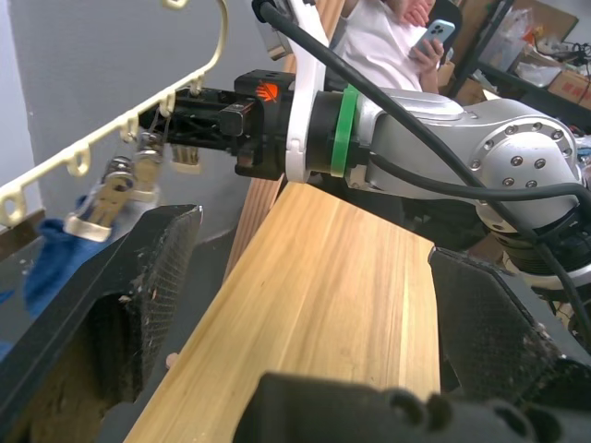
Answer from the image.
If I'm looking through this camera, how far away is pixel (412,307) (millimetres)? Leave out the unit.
461
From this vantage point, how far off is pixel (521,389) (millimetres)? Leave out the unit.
68
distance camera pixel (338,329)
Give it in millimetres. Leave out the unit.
424
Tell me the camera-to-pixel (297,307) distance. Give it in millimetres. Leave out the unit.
436
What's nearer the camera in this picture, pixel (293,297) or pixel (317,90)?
pixel (317,90)
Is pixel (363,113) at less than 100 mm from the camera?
No
